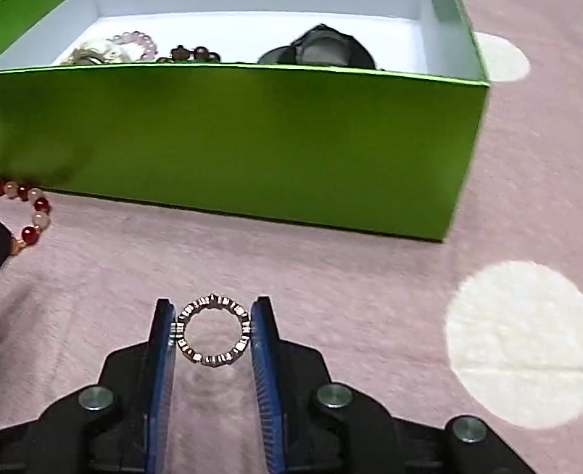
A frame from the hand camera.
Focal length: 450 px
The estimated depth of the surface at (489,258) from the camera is 6.7 inches.
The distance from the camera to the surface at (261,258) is 6.9 inches.
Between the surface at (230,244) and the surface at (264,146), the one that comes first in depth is the surface at (264,146).
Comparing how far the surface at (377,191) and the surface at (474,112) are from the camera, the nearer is the surface at (474,112).
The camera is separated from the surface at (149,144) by 6.3 inches.
